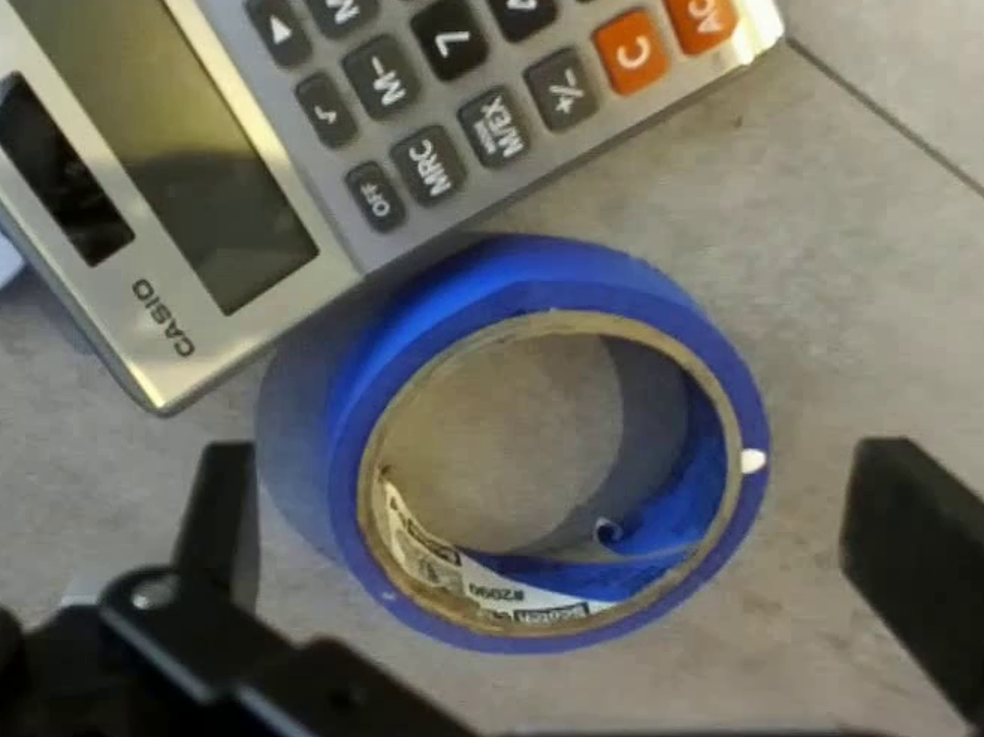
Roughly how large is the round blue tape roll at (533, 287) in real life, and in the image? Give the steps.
Real span ≈ 9.0 cm
Opposite edges: (369, 589), (701, 312)
Span in pixels = √((701 - 369)² + (589 - 312)²) = 432 px
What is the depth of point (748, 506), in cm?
23.4
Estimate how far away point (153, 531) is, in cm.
25.8
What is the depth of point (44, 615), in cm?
26.8
